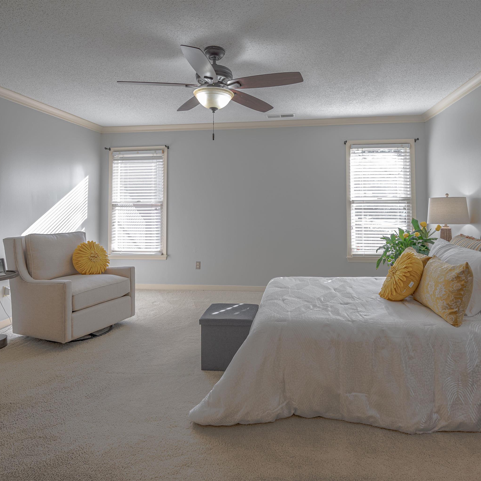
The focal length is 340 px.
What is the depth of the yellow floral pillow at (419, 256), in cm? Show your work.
Endpoints: (404, 249), (427, 261)
Physical size ~ 19.1 cm
Size in pixels = sqrt((427 - 404)**2 + (261 - 249)**2) = 26 px
Distance = focal length * physical size / size in pixels = 340 * 19.1 / 26 = 249.8 cm
